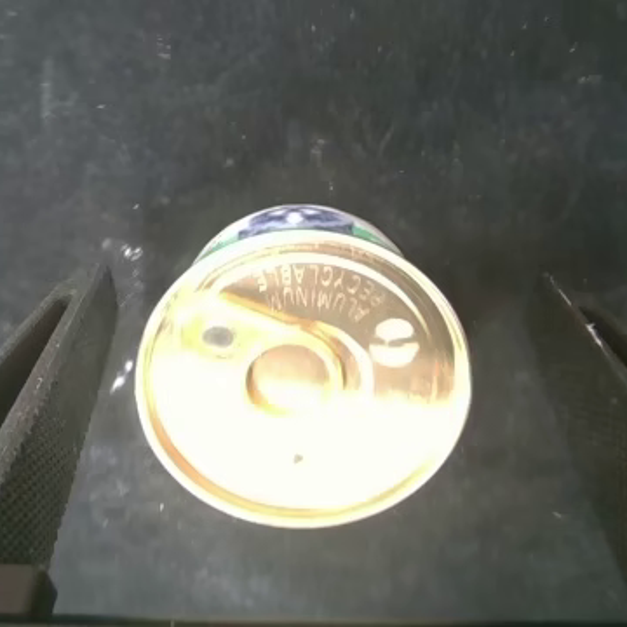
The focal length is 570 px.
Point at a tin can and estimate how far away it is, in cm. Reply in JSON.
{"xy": [303, 377], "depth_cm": 10.4}
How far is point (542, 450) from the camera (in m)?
0.157
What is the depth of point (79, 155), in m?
0.128
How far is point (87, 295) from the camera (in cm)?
11.1
